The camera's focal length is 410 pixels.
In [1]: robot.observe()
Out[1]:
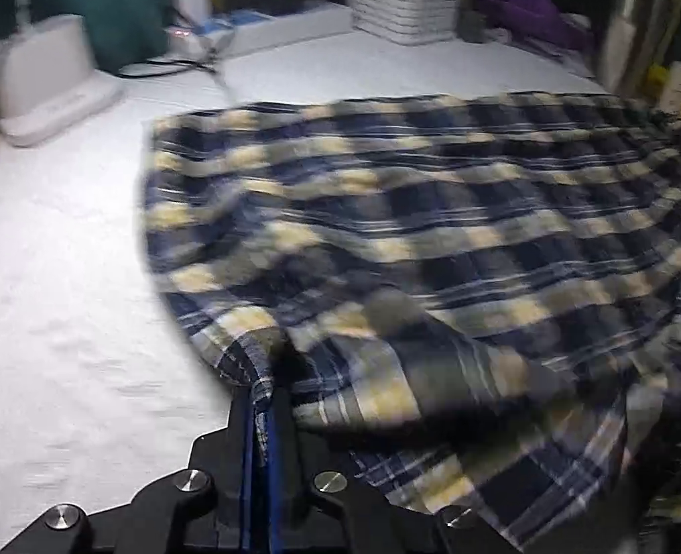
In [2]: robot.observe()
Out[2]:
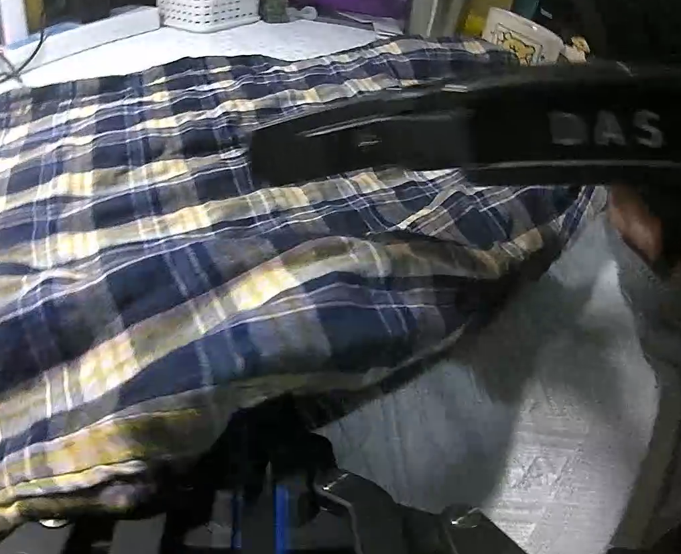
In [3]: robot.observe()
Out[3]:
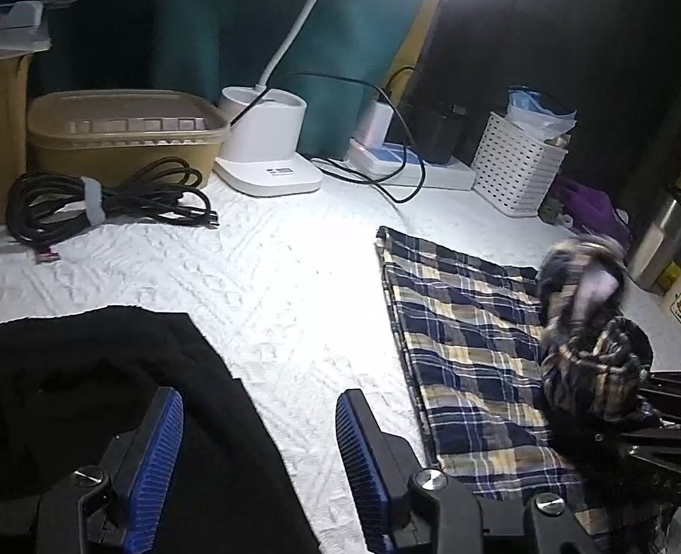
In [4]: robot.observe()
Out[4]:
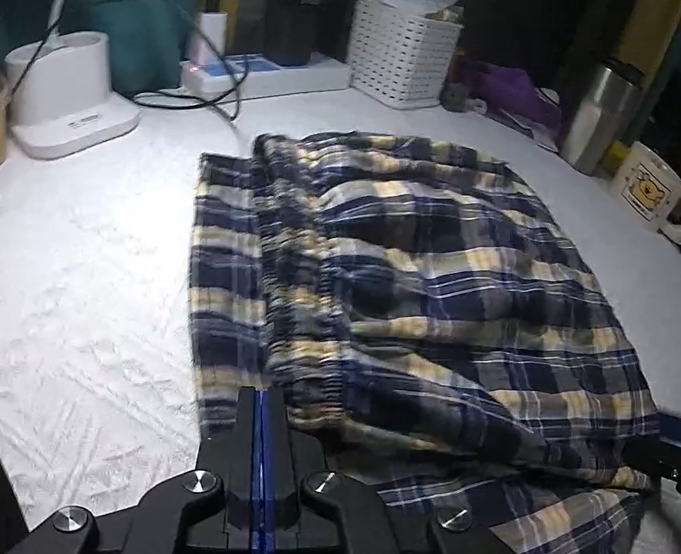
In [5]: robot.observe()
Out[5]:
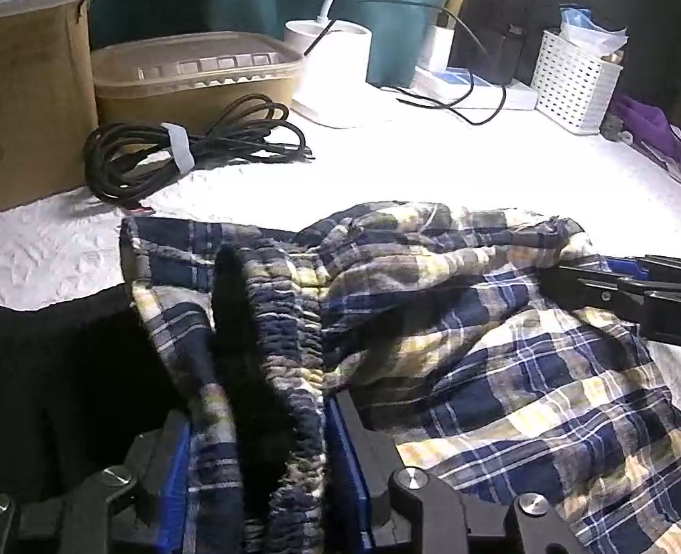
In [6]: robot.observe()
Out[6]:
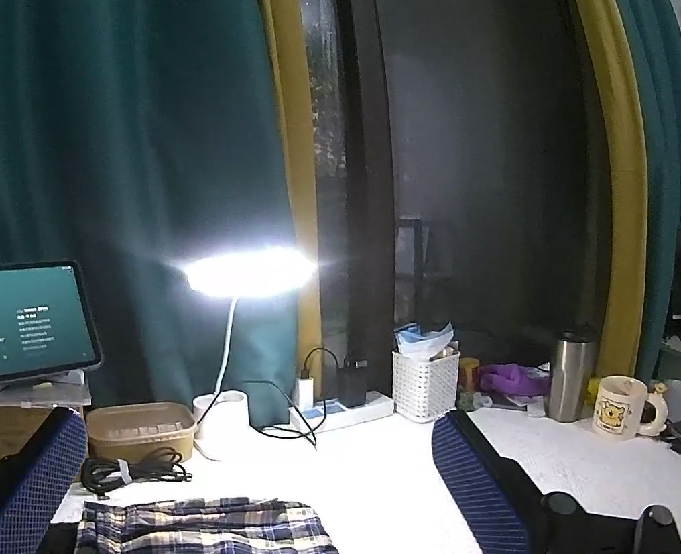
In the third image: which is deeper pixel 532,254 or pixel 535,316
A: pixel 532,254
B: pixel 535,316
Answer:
A
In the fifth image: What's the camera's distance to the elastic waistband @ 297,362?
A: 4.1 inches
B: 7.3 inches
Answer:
A
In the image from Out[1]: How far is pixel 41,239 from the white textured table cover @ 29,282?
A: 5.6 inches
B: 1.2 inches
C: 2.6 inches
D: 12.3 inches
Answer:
B
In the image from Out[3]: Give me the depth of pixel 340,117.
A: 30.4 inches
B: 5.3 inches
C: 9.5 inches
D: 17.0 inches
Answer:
D
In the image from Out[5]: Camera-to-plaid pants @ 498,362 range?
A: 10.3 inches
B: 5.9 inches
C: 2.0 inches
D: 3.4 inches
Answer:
B
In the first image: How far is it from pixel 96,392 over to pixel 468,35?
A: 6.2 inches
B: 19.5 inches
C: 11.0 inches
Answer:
B
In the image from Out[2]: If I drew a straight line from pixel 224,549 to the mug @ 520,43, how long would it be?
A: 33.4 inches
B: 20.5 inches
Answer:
B
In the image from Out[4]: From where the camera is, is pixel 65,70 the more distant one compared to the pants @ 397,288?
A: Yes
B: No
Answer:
A
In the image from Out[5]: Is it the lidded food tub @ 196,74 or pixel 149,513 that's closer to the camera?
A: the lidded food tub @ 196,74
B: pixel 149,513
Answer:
B
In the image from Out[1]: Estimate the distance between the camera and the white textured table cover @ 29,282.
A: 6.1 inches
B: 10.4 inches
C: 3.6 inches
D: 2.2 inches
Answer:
A
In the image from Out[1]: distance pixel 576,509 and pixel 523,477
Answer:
1.0 inches
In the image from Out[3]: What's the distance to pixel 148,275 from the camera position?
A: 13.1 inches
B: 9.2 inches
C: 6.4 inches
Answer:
B
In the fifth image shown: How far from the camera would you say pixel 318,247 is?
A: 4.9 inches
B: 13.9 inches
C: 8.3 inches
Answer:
A
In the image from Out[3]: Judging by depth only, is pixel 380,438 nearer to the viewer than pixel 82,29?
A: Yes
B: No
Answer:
A
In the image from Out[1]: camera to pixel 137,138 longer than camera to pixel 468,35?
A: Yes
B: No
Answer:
B
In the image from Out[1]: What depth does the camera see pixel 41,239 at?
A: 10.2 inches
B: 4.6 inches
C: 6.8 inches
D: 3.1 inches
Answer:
C
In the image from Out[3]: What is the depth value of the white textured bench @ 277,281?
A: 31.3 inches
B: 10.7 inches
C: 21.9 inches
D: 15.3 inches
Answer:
B
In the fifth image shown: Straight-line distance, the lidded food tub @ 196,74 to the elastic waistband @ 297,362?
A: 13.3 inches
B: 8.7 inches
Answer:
B
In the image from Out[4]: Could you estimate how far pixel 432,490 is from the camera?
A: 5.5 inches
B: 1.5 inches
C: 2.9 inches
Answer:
A
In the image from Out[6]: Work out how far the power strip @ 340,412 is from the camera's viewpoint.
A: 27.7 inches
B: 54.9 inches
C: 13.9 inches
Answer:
A
